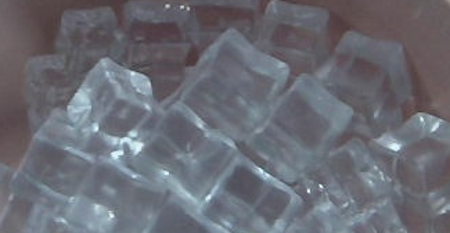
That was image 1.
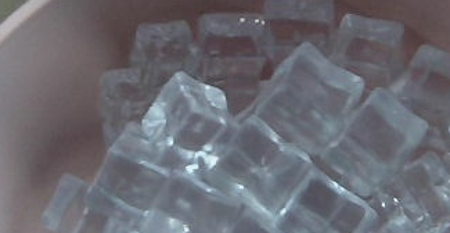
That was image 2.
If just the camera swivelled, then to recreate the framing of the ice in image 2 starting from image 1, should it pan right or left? left
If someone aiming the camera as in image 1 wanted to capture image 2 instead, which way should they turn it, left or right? left
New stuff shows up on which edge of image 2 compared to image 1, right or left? left
